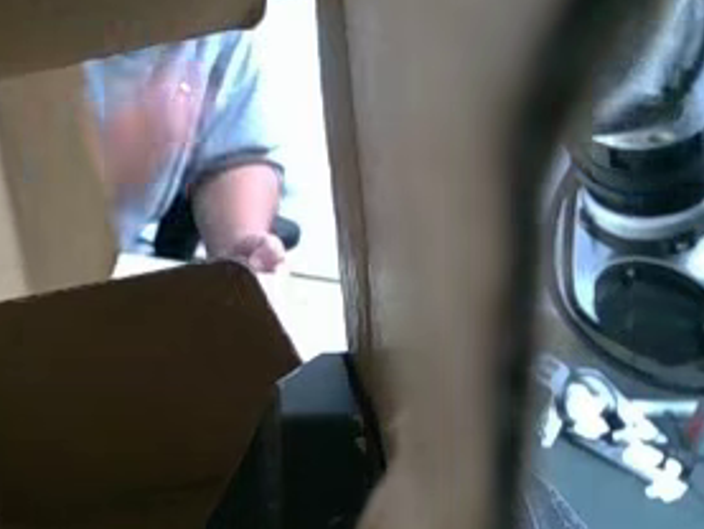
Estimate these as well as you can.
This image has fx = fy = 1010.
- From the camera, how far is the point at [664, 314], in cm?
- 42.3 cm.
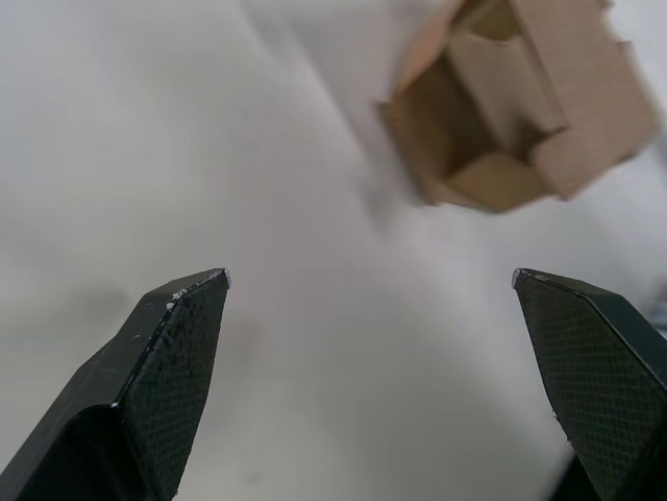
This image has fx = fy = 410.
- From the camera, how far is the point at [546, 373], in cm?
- 8.7 cm.
